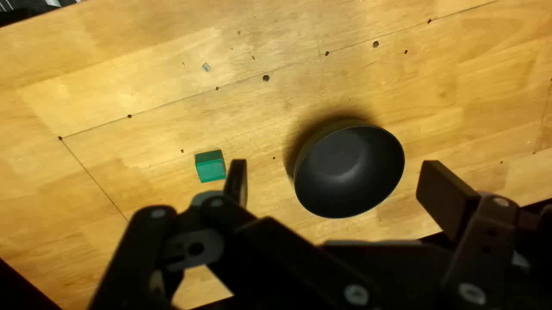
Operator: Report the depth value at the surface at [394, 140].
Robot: ~466 mm
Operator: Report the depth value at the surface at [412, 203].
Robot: ~627 mm
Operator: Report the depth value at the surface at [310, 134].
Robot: ~508 mm
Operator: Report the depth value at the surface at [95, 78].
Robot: ~419 mm
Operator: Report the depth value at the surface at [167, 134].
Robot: ~476 mm
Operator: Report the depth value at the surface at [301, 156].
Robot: ~474 mm
